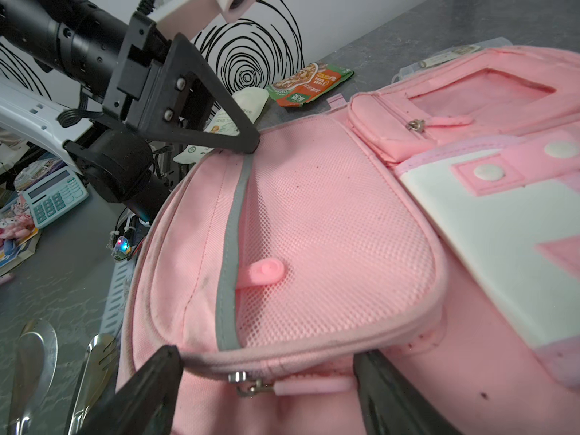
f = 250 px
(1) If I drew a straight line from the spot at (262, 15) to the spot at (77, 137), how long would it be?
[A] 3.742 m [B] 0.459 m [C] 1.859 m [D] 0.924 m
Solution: [B]
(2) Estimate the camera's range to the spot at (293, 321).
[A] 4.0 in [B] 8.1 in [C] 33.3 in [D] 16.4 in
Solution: [A]
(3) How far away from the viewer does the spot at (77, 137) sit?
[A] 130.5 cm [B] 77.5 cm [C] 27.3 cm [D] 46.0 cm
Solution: [C]
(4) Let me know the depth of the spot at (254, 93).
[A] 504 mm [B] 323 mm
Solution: [A]
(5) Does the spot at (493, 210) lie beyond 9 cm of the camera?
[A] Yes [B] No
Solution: [A]
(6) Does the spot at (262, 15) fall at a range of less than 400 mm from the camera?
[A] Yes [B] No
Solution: [B]
